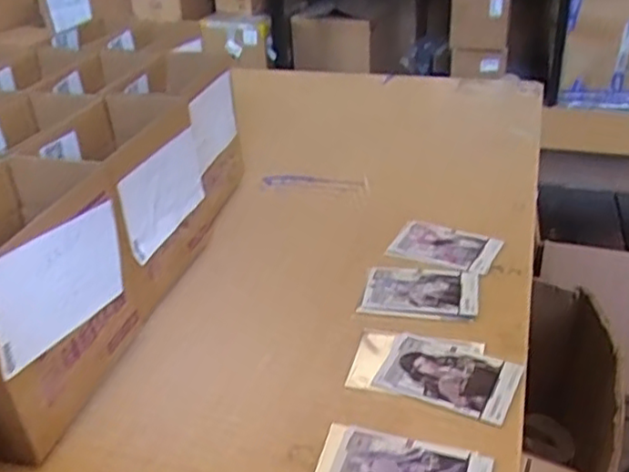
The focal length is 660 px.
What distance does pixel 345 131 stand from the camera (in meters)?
1.36

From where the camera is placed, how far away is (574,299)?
859 mm

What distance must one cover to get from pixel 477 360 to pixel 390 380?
0.07 metres

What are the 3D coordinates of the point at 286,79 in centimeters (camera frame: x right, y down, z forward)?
(-5.5, -30.5, 129.4)

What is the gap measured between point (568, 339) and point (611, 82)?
1.93 metres

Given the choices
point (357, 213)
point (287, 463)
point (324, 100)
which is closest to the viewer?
point (287, 463)

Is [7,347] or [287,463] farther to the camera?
[287,463]

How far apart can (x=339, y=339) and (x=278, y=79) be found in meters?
0.86

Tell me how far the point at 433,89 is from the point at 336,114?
0.922 ft

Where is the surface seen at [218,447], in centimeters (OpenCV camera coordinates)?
(-6.6, 14.7, 45.9)

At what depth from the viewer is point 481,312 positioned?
56.2cm

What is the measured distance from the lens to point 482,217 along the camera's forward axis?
55.22 inches

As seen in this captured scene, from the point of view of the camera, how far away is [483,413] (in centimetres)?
46.6

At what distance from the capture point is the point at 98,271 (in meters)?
0.49

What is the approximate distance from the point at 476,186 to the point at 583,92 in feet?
5.50

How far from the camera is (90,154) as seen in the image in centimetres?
67.3

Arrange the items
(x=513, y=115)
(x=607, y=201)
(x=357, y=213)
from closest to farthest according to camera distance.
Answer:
(x=357, y=213) → (x=513, y=115) → (x=607, y=201)

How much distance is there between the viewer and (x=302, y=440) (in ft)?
1.51

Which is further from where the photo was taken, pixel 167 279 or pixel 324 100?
pixel 324 100

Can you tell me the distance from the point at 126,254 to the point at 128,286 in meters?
0.03

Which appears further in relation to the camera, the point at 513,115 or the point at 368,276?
the point at 513,115

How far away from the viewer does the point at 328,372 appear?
0.52 metres

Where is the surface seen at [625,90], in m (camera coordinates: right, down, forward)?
(1.169, -0.545, 2.459)
